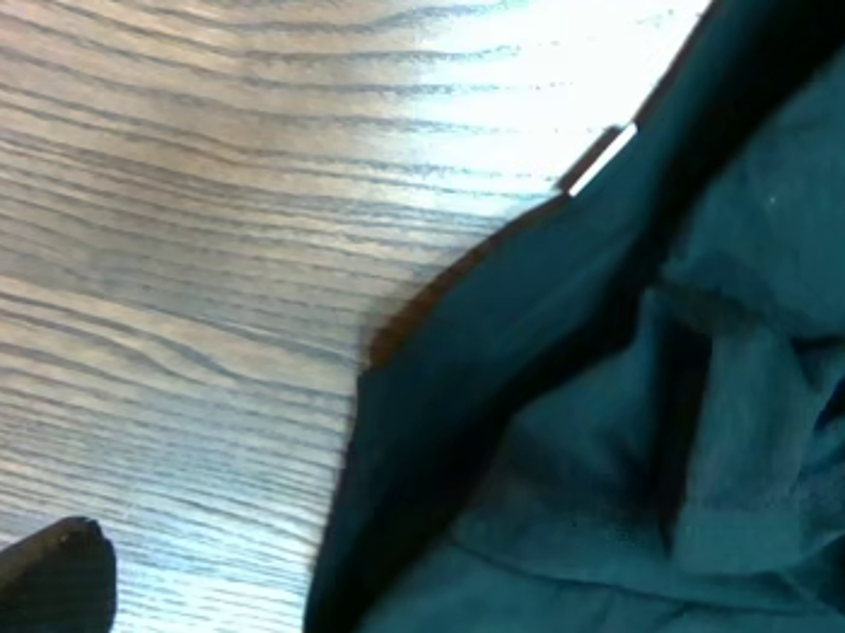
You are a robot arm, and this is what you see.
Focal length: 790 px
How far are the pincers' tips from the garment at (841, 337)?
It's 178mm.
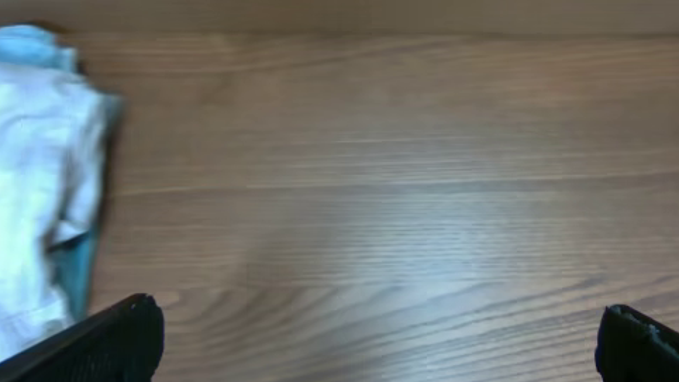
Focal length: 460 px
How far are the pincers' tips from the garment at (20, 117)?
It's 355mm.
